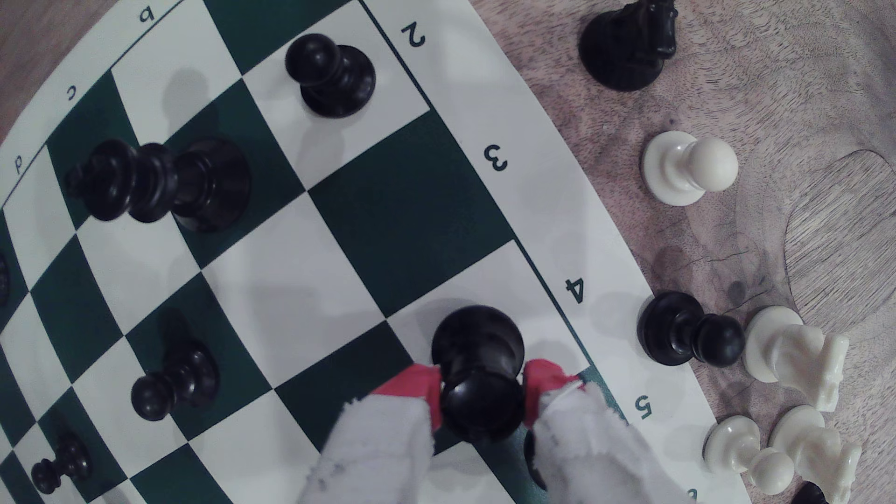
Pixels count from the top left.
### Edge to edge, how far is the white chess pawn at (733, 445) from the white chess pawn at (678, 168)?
6.1 cm

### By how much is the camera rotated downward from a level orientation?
85°

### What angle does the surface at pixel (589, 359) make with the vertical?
90°

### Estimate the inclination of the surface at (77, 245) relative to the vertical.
90°

